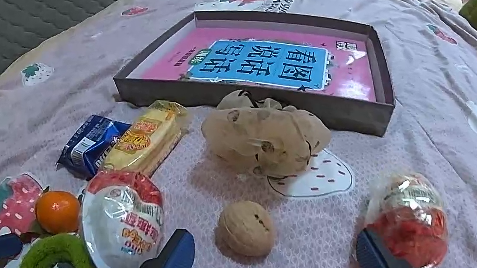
### If the wrapped egg-shaped treat were dragged vertically to the bottom of the photo, would the bottom-left quarter contain it?
No

### To tow the wrapped egg-shaped treat toward the nearer side edge of the picture, do you pull it right?
Yes

